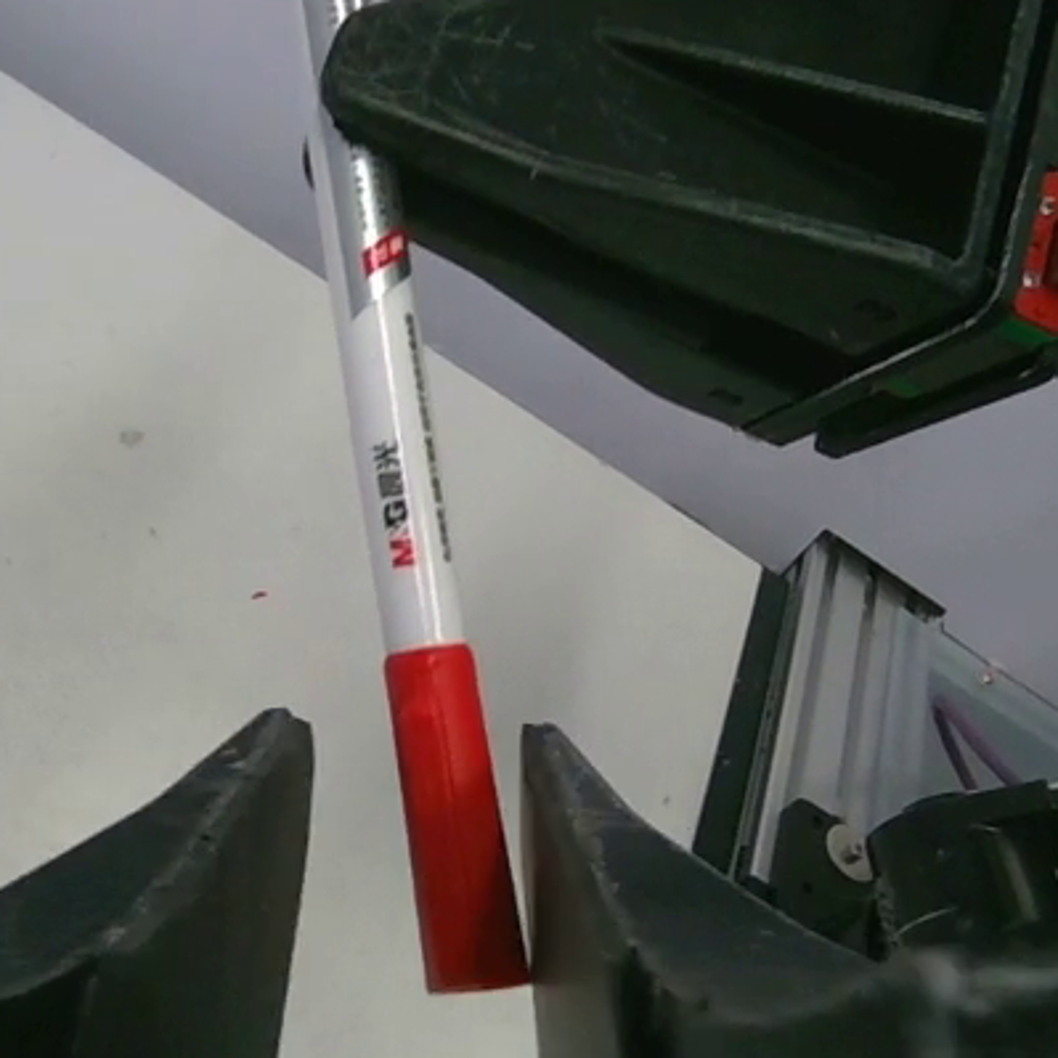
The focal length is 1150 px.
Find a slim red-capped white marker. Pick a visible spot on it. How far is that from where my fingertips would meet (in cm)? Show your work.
Where the fingertips would meet: pixel (407, 741), depth ~ 14.9 cm
Slim red-capped white marker: pixel (457, 847), depth ~ 13.0 cm
Forward = object depth - fingertip depth = 13.0 - 14.9 = -1.9 cm
Right of the fingertips ~ 0.6 cm
Down from the fingertips ~ 1.0 cm
Total distance = sqrt(forward**2 + right**2 + down**2) = sqrt((-1.9)**2 + 0.6**2 + 1.0**2) = 2.2 cm
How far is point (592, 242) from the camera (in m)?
0.15
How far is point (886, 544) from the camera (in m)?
0.70
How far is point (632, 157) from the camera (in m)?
0.14
